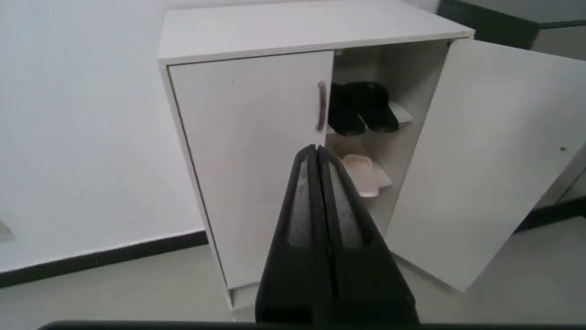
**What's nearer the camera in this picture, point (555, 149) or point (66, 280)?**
Point (555, 149) is nearer.

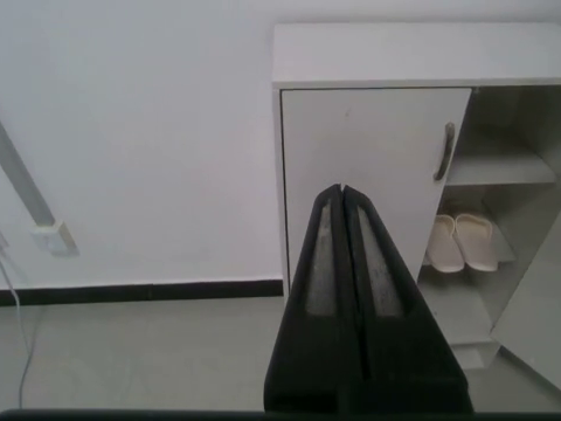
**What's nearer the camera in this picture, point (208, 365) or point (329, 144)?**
Point (329, 144) is nearer.

